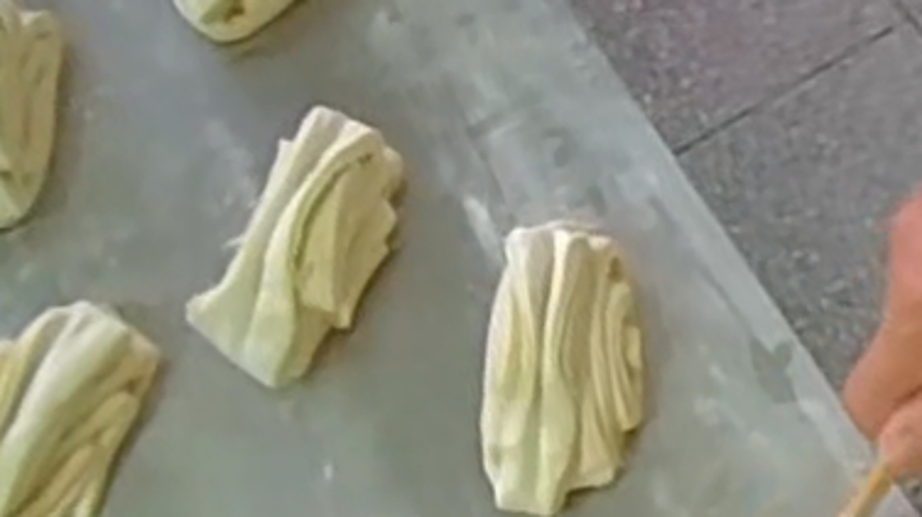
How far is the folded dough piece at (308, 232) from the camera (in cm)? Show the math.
Edge pixels: (379, 131), (241, 370)
Physical size ≈ 10.4 cm
Size in pixels = √((379 - 241)² + (370 - 131)²) = 276 px
Focal length ≈ 1550 px
Distance = focal length × physical size / size in pixels = 1550 × 10.4 / 276 = 58.4 cm
